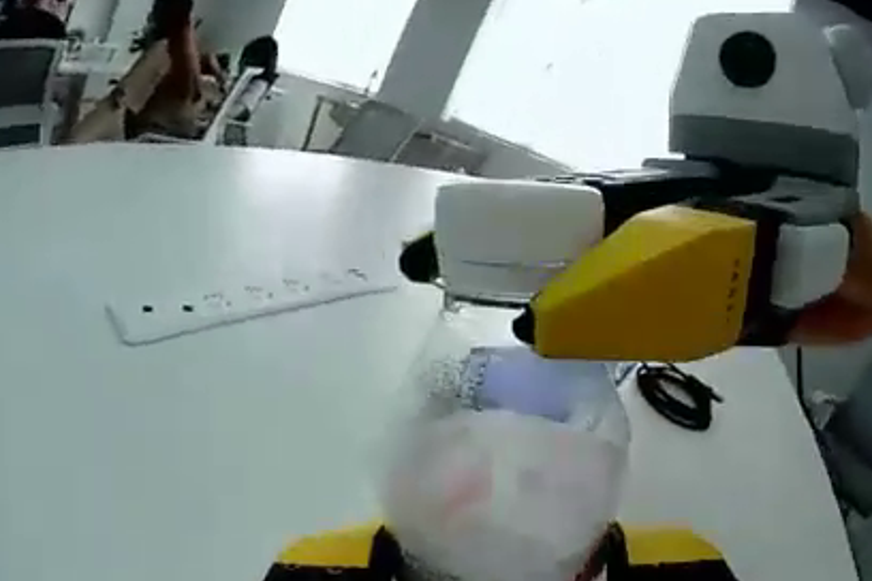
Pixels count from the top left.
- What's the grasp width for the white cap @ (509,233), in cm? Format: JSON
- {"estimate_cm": 2.9}
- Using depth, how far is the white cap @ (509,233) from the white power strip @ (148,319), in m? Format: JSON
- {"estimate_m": 0.305}
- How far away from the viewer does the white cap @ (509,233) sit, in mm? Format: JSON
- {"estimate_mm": 77}
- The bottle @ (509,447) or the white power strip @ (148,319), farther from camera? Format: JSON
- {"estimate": "white power strip"}
